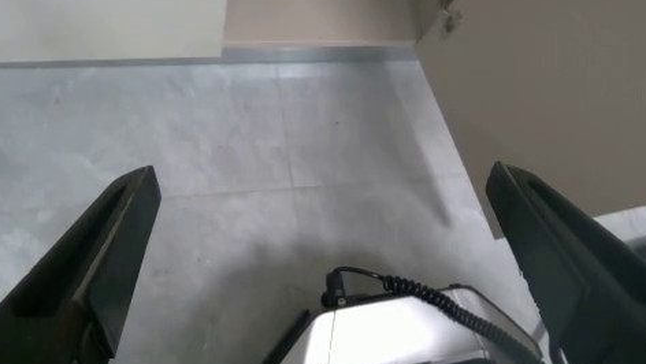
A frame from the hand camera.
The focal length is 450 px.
3D distance between pixel (x=188, y=196) and pixel (x=60, y=122): 9.7 in
camera range gap pixel (x=234, y=312) over pixel (x=571, y=11): 6.3 in
pixel (x=234, y=312) ↔ pixel (x=571, y=11) distance: 24.8 in
